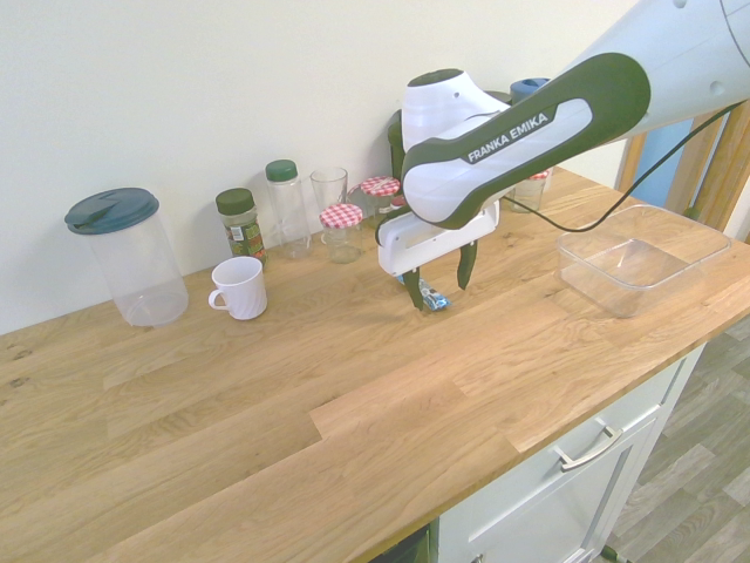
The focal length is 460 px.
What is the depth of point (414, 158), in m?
0.471
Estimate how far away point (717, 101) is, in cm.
32.9
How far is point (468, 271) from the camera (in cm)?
74.3
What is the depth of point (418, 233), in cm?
63.9
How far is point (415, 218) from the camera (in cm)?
63.1
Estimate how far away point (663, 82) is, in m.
0.321
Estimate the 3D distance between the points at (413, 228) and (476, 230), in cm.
12.1
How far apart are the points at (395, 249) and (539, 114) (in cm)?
29.5
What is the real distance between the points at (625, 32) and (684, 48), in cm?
4.1
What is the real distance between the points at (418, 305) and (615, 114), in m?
0.444
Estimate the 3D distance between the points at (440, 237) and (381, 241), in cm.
9.1
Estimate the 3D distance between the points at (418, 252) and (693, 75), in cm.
38.7
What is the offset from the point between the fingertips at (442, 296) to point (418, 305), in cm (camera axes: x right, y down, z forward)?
-4.1, 1.4, -2.4
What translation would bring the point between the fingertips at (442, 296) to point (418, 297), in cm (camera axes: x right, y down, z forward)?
-4.3, 0.0, -4.5
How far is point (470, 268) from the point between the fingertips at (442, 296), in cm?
6.5
